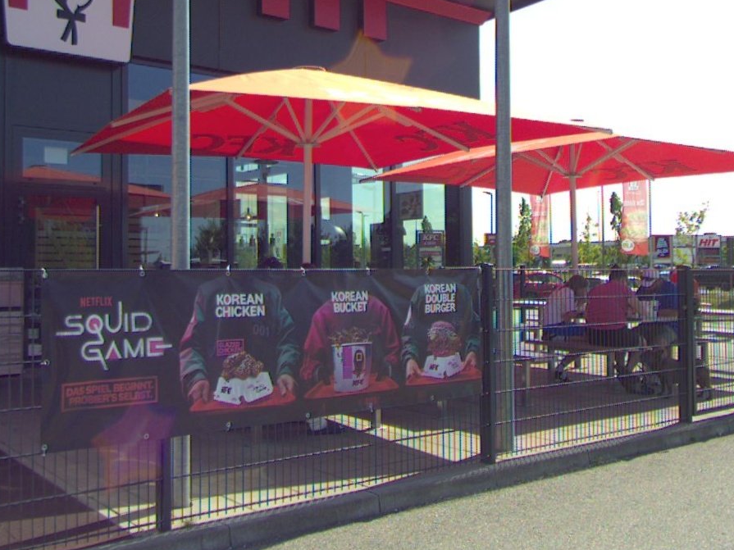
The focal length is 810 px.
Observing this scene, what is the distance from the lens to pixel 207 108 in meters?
8.40

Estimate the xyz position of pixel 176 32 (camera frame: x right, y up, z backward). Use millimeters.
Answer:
(-1061, 1298, -4362)

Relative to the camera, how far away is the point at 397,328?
495 cm

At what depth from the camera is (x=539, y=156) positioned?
10.9 metres

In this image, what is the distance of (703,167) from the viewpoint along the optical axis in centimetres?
1158

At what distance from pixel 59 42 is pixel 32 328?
25.2ft

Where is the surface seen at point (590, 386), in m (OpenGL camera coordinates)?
(2.29, -1.10, -8.69)

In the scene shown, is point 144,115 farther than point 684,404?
Yes

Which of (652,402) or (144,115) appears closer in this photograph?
(652,402)

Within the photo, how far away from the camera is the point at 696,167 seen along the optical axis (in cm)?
1164

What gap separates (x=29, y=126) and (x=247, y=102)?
3449 mm

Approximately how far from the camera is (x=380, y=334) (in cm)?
491

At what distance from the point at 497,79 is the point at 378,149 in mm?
4211

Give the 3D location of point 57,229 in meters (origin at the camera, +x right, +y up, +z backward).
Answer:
(-15.88, 2.22, -39.94)

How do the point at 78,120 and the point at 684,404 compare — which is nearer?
the point at 684,404

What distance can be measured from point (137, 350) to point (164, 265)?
2.07 ft

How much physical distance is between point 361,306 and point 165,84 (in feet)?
5.42

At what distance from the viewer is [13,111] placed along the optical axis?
9.86 m

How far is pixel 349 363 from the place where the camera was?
4.73 m

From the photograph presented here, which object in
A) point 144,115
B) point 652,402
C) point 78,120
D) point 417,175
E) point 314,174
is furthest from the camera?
point 314,174

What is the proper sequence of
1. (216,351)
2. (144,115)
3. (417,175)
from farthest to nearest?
(417,175)
(144,115)
(216,351)

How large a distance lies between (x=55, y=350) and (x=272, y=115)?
5.69 meters

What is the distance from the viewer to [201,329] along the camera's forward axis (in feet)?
13.4
